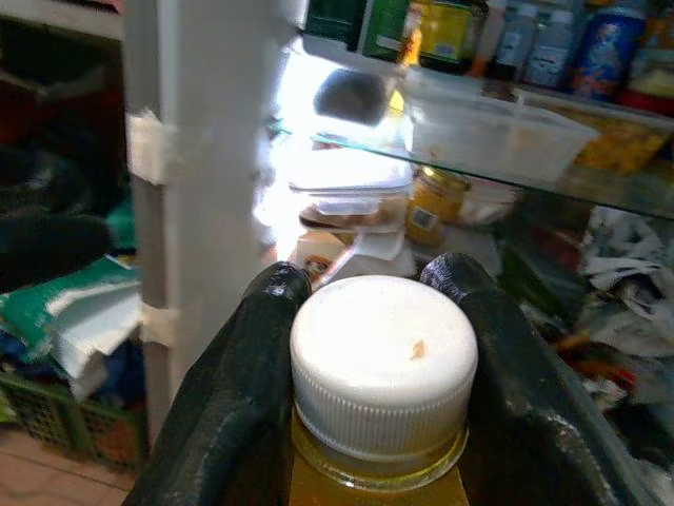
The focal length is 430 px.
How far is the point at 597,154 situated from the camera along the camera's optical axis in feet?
1.445

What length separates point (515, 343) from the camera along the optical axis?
63 mm

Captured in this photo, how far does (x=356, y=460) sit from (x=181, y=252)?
0.257 metres

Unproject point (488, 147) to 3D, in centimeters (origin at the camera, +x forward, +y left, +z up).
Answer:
(35.5, -12.6, 8.4)

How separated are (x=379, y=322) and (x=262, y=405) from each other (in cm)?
2.2

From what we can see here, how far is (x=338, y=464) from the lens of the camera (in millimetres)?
64

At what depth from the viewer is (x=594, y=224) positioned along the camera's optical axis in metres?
0.501

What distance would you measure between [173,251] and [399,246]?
23.4cm

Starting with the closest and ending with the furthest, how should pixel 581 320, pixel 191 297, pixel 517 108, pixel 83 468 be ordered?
1. pixel 191 297
2. pixel 517 108
3. pixel 581 320
4. pixel 83 468

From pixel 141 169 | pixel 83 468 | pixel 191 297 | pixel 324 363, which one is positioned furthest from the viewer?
pixel 83 468

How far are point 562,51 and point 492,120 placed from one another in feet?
0.840

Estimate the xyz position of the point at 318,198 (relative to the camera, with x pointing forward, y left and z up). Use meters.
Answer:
(0.443, 0.019, 0.051)

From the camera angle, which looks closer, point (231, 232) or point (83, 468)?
point (231, 232)

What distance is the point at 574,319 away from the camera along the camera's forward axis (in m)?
0.478

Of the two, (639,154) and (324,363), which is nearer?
(324,363)

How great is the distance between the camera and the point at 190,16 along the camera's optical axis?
0.764ft

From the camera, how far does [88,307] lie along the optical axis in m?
0.520

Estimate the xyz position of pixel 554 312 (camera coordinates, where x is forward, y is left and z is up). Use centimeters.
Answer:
(47.4, -24.2, -7.2)

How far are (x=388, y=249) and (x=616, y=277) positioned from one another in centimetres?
24.0

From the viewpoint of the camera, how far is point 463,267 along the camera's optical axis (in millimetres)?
87

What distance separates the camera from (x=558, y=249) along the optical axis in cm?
53.8

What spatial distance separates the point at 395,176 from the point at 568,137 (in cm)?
15.3
